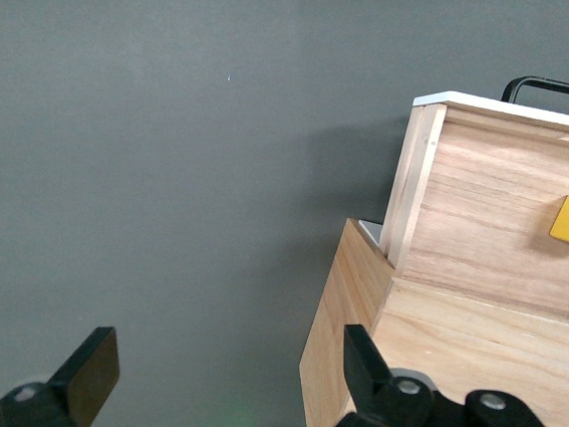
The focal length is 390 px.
The side-to-side move that centers the gripper on the handle @ (536, 81) is 28.1cm right.
Measured along the approach axis, the fingertips are short of the handle @ (536, 81) by 22.5cm.
The vertical component of the handle @ (536, 81)'s offset from the gripper axis, in the wrist image, is 16.2cm up.
